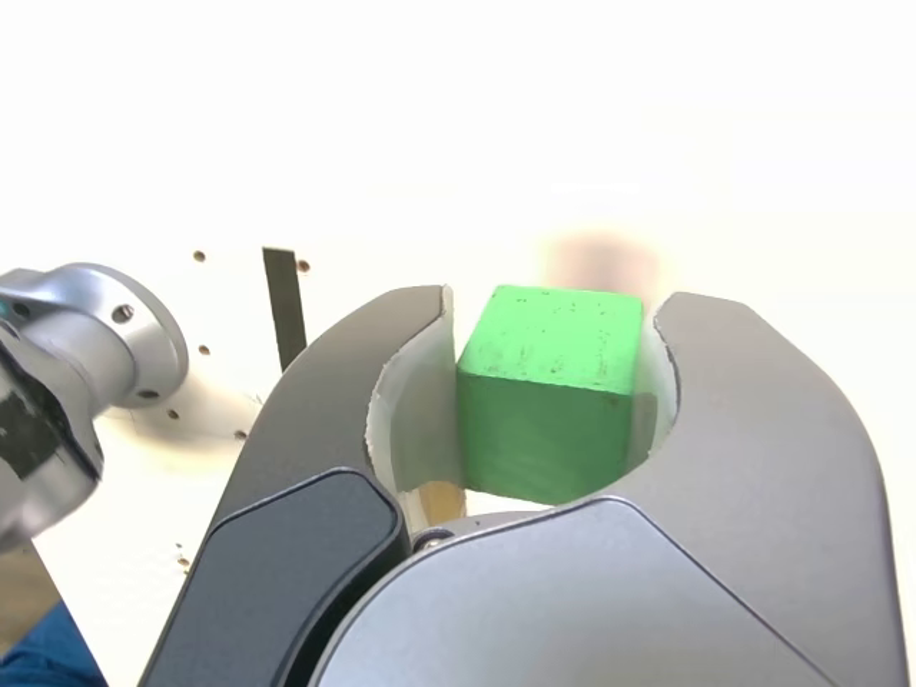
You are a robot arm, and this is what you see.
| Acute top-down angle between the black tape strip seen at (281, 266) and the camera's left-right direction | 88° |
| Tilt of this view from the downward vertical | 32° |
